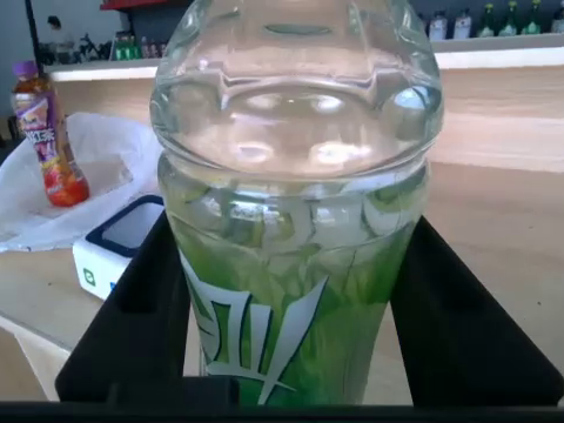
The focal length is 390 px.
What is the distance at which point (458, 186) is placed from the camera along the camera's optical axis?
538 mm

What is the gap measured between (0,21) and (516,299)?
3.219 ft

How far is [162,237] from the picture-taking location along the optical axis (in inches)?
4.04

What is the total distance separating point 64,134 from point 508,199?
0.632 metres

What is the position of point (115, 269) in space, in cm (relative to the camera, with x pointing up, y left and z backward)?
(-5.2, 14.9, -33.5)

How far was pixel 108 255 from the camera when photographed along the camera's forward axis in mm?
349

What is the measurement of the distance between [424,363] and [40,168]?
0.649m

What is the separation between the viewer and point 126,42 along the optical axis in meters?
2.294

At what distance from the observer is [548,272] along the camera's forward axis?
37.5 centimetres

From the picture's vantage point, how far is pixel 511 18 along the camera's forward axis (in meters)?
1.674

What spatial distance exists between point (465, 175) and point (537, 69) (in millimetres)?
154

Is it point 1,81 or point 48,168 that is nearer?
point 48,168

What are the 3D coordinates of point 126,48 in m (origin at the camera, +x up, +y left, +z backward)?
(0.995, 0.953, -2.298)

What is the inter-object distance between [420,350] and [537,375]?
25mm

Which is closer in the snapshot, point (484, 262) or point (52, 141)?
point (484, 262)

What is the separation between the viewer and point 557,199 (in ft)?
1.585

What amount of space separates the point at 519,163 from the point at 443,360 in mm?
577

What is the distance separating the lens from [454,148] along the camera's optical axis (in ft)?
1.934

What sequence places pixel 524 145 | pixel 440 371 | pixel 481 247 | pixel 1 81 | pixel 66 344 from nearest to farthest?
pixel 440 371, pixel 66 344, pixel 481 247, pixel 524 145, pixel 1 81

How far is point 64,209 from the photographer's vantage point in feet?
1.953

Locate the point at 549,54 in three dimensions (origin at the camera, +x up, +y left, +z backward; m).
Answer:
(0.160, -0.271, -0.408)

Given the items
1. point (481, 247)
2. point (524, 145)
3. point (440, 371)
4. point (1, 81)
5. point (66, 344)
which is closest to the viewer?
point (440, 371)
